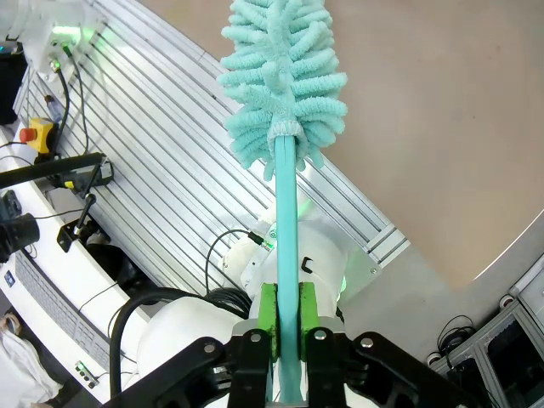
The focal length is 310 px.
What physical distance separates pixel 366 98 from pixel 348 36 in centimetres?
8.4

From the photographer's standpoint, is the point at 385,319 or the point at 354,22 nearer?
the point at 354,22

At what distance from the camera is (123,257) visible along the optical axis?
72.0cm

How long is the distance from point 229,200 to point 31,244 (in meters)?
0.580

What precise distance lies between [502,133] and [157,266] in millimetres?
727

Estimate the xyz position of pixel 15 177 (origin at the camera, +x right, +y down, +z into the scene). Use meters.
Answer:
(-0.366, -0.048, 0.329)

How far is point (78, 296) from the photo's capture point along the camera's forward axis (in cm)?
64.5

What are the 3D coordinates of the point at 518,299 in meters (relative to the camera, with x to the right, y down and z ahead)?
(1.207, 0.433, 1.102)

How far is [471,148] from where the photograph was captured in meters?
0.340

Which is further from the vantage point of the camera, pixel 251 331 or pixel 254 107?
pixel 254 107

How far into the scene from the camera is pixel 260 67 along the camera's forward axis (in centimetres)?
13.5

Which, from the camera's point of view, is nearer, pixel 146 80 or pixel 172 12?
pixel 172 12

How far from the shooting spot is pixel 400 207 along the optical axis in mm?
386

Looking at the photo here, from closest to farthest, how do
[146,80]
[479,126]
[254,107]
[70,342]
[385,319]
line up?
[254,107] < [479,126] < [146,80] < [70,342] < [385,319]

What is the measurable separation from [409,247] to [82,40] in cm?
138.4

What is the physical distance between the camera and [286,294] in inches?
4.99

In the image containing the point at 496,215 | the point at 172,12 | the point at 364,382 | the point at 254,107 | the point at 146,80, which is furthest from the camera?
the point at 146,80

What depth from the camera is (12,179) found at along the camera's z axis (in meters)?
0.324

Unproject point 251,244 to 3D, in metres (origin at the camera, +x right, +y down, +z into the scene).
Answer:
(-0.038, 0.065, 0.592)

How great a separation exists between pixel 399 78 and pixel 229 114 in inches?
12.58

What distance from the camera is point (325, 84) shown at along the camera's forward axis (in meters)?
0.131

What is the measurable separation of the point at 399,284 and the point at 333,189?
0.959 meters

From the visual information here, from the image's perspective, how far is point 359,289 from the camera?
1.869ft
